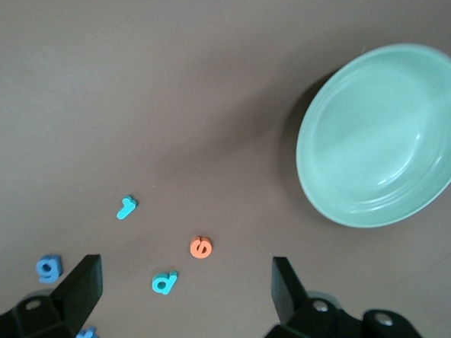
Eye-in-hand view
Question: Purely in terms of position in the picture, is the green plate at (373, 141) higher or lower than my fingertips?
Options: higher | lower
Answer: higher

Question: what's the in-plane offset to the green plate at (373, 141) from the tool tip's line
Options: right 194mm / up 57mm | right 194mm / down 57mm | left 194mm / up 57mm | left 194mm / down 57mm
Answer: right 194mm / up 57mm

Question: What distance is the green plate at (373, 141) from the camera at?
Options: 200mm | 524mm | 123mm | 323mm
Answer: 323mm

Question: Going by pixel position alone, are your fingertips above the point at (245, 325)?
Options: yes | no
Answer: yes

